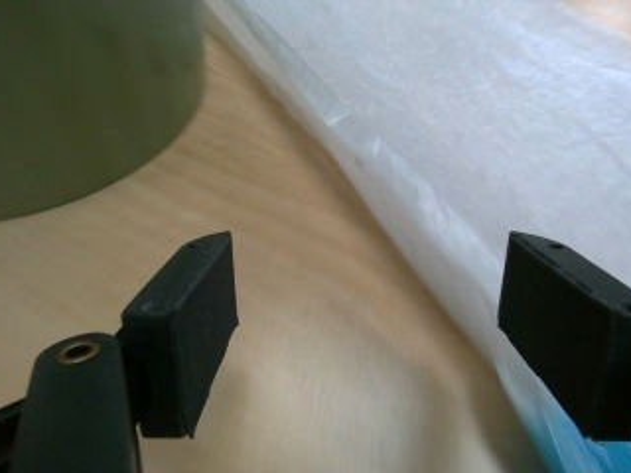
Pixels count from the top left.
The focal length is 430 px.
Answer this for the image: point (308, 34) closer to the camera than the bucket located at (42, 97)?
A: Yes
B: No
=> B
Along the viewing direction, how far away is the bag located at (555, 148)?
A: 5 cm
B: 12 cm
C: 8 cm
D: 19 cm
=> D
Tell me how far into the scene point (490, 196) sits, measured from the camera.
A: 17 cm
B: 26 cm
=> A
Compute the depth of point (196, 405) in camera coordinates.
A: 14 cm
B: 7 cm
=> B
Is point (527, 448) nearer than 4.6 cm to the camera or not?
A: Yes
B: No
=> B
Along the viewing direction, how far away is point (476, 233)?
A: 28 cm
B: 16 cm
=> B
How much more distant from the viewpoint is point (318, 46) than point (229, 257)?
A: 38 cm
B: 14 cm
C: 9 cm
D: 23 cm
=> B
